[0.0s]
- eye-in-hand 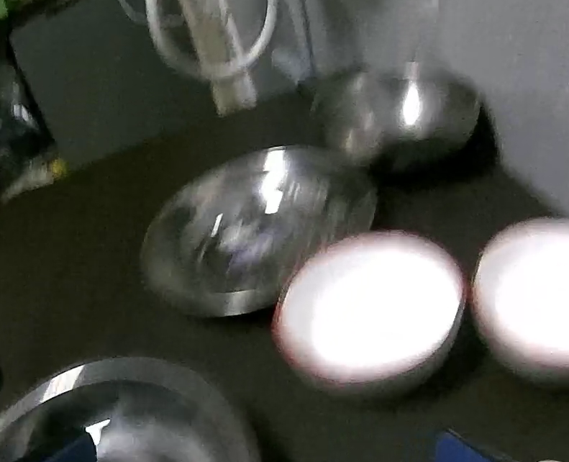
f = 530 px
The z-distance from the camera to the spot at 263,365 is 27.4 centimetres.
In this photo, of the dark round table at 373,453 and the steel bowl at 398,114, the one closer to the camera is the dark round table.
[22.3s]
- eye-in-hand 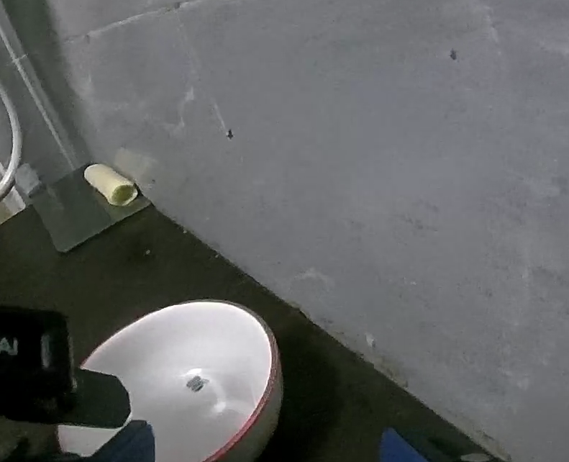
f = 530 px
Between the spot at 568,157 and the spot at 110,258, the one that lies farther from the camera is the spot at 110,258.
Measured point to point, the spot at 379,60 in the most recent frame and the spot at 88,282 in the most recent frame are 26.8 centimetres apart.
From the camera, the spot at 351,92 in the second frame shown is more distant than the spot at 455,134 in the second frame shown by 2.2 centimetres.
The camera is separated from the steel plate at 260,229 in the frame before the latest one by 36.6 centimetres.
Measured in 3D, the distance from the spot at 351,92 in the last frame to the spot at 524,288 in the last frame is 6.0 centimetres.
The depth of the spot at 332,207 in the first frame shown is 35.0 centimetres.
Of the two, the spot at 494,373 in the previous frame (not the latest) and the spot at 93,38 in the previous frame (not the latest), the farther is the spot at 93,38 in the previous frame (not the latest).
